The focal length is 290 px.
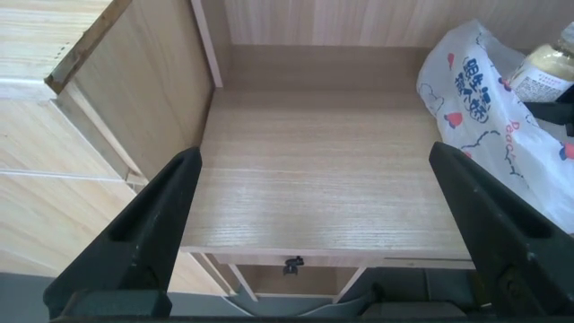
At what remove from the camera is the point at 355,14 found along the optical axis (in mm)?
586

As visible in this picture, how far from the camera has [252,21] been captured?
60.3 cm

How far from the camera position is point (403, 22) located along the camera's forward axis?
23.44 inches

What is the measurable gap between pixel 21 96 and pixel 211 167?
0.861 ft

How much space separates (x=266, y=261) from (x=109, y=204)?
0.239 metres

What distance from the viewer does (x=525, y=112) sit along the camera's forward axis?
1.205 ft

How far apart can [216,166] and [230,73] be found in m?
0.224

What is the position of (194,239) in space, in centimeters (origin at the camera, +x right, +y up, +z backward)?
(-12.3, -10.0, -41.2)

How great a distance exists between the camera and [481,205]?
94mm

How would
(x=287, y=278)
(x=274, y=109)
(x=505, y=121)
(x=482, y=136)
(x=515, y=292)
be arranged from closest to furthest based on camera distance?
(x=515, y=292)
(x=505, y=121)
(x=482, y=136)
(x=274, y=109)
(x=287, y=278)

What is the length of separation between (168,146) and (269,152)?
154mm

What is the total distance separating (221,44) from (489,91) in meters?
0.441

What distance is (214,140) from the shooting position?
50.3 centimetres

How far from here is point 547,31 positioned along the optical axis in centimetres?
60.4

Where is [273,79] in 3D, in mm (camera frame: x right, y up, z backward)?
(-21, 170, -587)

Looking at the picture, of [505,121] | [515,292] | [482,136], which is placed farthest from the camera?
[482,136]

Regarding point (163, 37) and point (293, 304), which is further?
point (293, 304)

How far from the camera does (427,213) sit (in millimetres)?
428

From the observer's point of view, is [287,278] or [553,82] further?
[287,278]

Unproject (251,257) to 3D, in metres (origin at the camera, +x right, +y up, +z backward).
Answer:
(-0.050, -0.141, -0.465)

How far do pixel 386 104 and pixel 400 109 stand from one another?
27 millimetres

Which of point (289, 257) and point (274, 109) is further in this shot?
point (274, 109)

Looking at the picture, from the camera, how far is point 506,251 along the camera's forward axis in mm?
83
